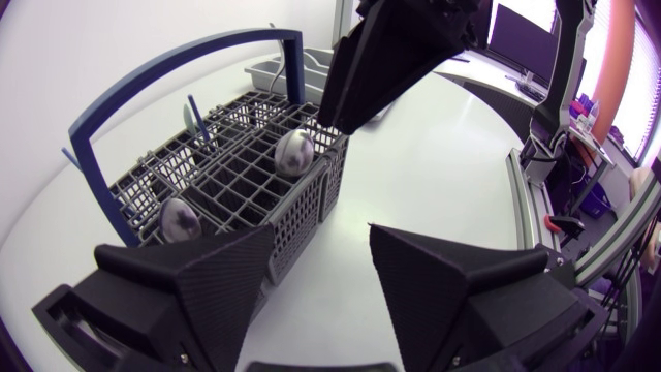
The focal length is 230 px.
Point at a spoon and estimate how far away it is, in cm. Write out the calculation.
Location: (292, 153)
Edges: (294, 130), (294, 176)
Size in pixels = 176 - 130 = 46 px
Real size: about 3.4 cm
Distance = focal length * real size / size in pixels = 230 * 3.4 / 46 = 17.0 cm
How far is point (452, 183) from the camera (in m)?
0.355
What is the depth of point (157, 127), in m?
0.424
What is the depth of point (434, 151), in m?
0.417
